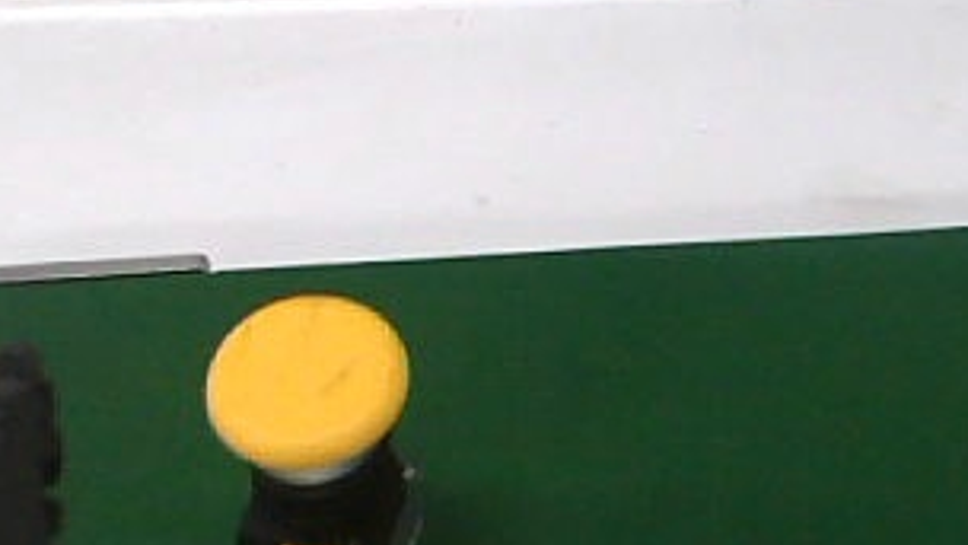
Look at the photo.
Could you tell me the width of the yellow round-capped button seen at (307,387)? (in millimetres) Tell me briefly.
Close to 38 millimeters.
